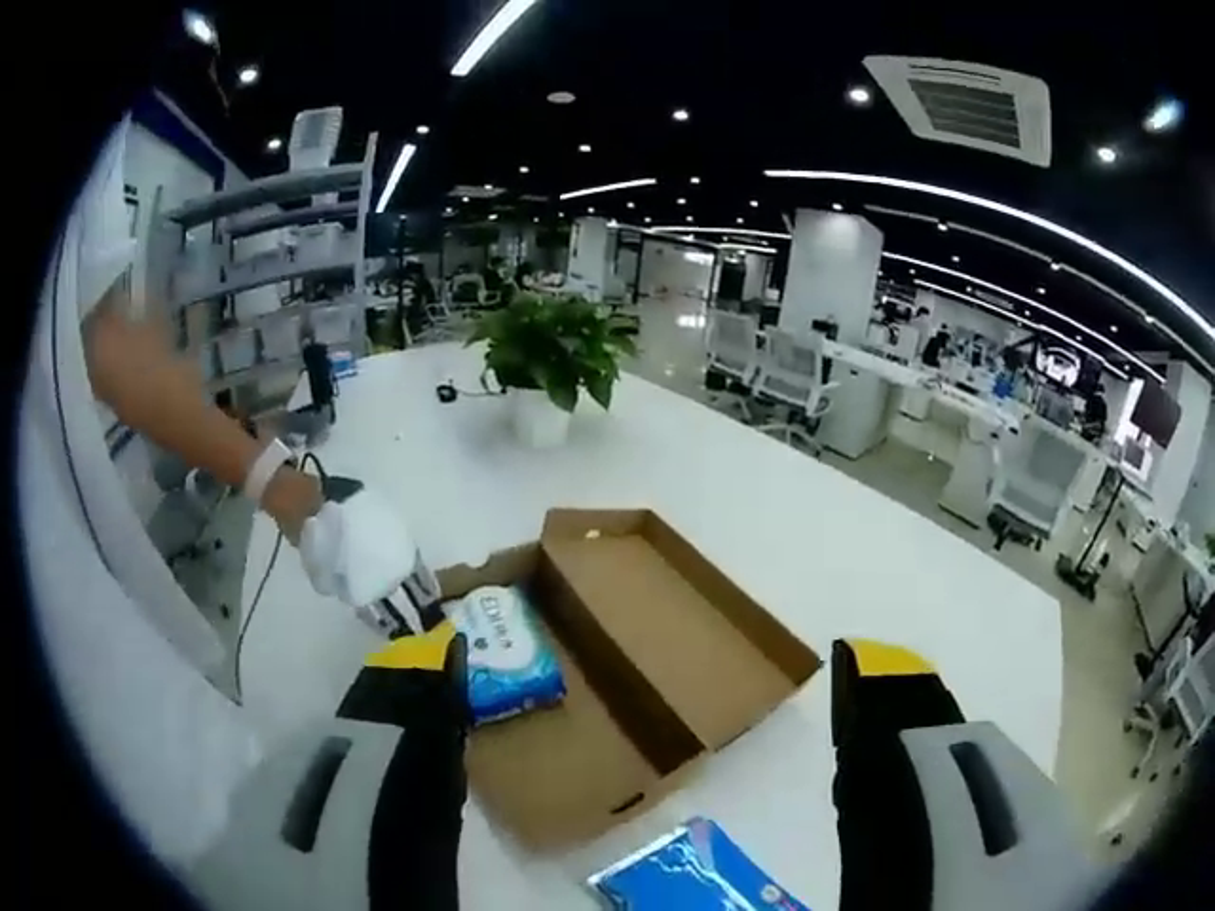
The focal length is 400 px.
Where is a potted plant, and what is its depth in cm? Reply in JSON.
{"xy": [551, 352], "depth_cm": 74.1}
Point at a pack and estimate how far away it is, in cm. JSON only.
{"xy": [504, 655], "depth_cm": 32.8}
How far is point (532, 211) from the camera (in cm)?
544.7
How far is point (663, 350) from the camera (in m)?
5.024
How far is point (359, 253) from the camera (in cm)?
168.7
